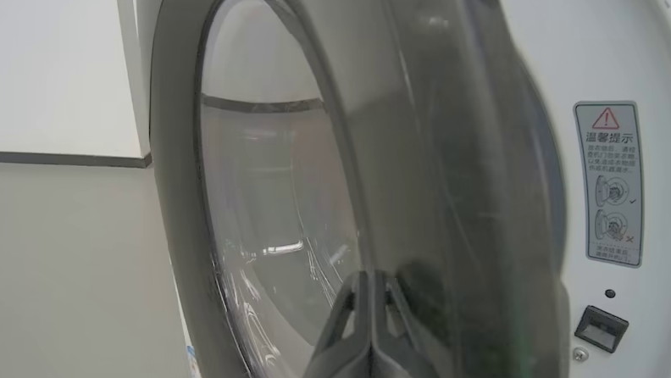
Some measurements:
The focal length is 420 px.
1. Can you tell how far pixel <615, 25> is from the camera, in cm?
It's about 20.1 centimetres away.
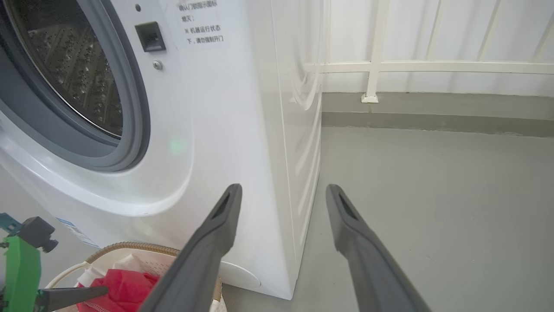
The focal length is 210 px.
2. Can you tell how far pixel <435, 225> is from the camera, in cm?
It's about 53.2 centimetres away.
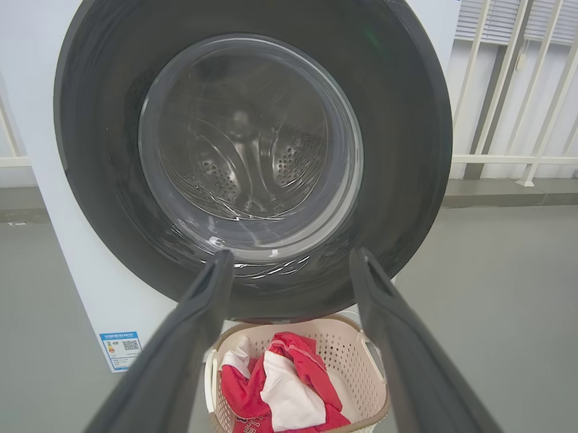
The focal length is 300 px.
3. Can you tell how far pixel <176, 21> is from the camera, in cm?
It's about 33.0 centimetres away.
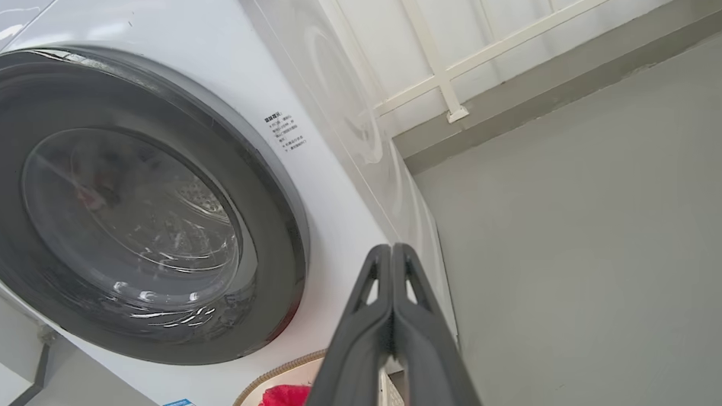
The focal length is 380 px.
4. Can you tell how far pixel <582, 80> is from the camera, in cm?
It's about 114.7 centimetres away.
